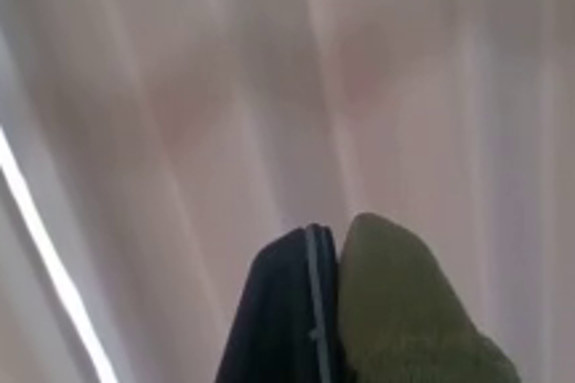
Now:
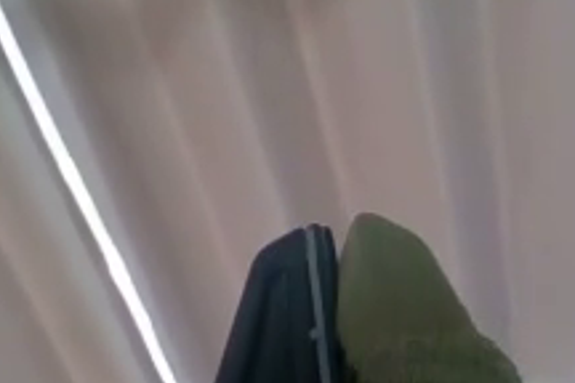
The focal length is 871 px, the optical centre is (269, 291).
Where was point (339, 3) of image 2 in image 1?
[388, 98]
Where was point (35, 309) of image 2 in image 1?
out of view
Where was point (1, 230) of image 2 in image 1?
out of view
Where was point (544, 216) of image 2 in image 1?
out of view
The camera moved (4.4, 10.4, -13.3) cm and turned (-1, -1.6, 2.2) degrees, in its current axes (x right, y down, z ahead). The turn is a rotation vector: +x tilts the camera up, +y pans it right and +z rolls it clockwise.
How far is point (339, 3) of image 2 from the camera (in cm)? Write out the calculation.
Same point in image 1: (388, 98)
Lens distortion: small
Without the rotation = (388, 98) rotated by (1, 1.6, -2.2) degrees = (406, 76)
Disparity in y = 76 − 3 = 73 px
Pixels from centre = 76 − 291 = -215 px
Depth = (focal length × move down − pixels from centre × move ahead) / disparity = (871 × 10.4 − (-215) × (-13.3)) / 73 = (9058.4 − 2859.5) / 73 = 6198.9 / 73 = 84.9 cm
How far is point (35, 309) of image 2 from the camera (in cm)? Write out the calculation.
Same point in image 1: out of view, so can't triangulate
Estimated depth ≈ 103.9 cm
